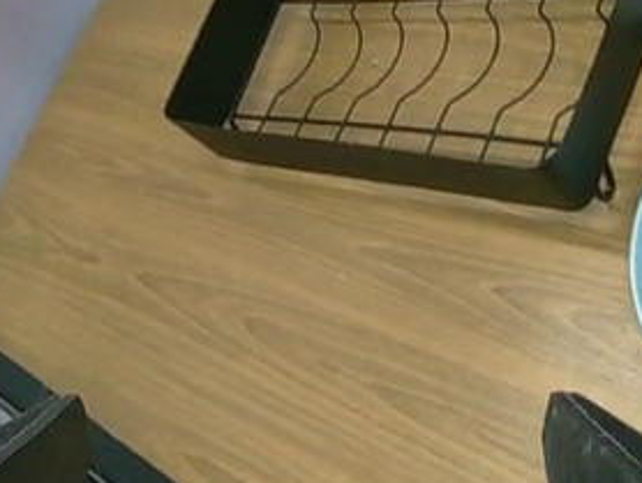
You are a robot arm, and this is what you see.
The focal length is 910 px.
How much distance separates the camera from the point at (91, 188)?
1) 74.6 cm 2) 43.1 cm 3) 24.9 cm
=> 1)
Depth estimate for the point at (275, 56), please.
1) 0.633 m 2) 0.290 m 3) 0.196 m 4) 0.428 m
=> 1)
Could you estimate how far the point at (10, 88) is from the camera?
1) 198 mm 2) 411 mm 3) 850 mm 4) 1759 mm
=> 3)
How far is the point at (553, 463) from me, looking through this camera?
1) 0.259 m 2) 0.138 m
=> 2)
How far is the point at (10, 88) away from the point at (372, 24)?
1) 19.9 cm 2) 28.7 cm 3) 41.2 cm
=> 3)
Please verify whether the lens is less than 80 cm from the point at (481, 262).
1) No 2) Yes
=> 2)
